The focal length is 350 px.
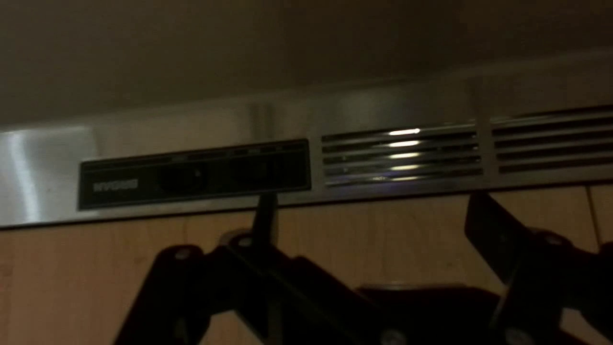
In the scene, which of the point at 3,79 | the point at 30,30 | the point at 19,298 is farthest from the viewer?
the point at 19,298

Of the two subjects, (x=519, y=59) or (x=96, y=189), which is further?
(x=96, y=189)

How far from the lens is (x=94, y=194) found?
0.212 m

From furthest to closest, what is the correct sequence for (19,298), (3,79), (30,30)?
(19,298) > (3,79) > (30,30)

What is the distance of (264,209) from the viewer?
138 millimetres

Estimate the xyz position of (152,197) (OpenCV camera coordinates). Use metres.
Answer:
(-0.092, 0.014, 0.206)

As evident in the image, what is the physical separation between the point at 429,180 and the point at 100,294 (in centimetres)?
19.8

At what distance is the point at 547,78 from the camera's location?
0.180 meters

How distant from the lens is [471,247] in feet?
0.582

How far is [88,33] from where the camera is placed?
16.5cm

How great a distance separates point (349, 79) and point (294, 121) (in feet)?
0.124

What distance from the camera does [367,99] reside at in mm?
193

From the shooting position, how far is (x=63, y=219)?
214mm

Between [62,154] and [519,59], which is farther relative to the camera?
[62,154]

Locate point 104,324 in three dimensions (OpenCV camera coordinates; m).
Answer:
(-0.118, 0.087, 0.203)

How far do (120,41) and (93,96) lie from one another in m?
0.050

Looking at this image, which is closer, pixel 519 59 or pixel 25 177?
pixel 519 59

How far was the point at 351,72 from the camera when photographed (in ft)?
0.616

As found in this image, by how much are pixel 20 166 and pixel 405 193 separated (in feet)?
0.779

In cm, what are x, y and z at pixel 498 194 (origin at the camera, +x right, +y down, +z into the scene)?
(9.6, 1.0, 17.9)

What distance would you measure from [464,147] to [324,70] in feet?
0.274

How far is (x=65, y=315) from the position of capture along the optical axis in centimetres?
20.8

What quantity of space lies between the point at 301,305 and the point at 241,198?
121mm
